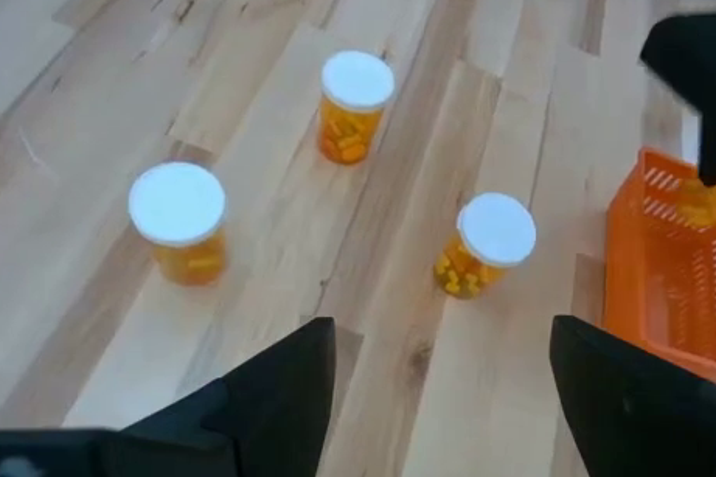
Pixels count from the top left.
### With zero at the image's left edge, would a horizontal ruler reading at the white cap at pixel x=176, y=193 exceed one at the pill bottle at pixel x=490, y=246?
no

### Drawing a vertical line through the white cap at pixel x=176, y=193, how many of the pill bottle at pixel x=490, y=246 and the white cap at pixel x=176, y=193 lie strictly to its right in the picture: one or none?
one

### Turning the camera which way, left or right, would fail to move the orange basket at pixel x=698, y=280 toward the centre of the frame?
left

